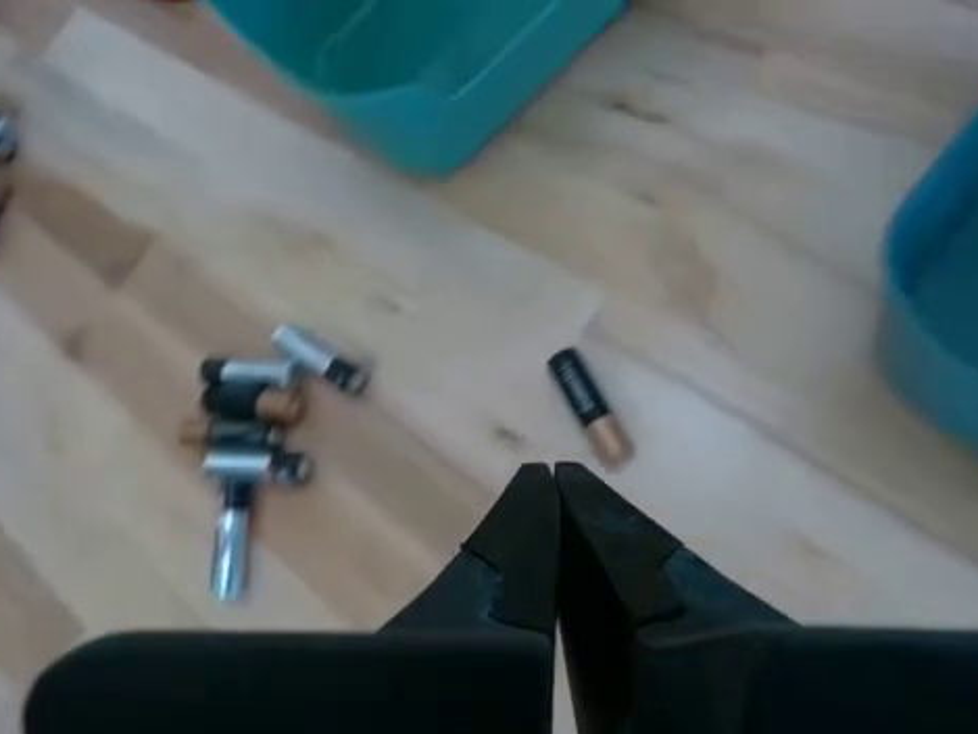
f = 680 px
> How should I move — left/right, up/down — so the gripper aims at the blue bin at <390, 55>?
A: 5.8cm left; 9.3cm up
B: 5.8cm right; 9.3cm up
C: 5.8cm left; 9.3cm down
D: 5.8cm right; 9.3cm down
A
> How far in front of the end effector tip, along its axis, is the blue bin at <390, 55>?
A: 29.2cm
B: 54.7cm
A
> Figure out whether the copper-topped battery at <612, 447> lies left or right of the hand.
A: right
B: left
A
> how far forward along the tool axis is the copper-topped battery at <612, 447> relative to the finger tips
A: 14.5cm
B: 24.6cm
C: 8.5cm
D: 5.0cm
A
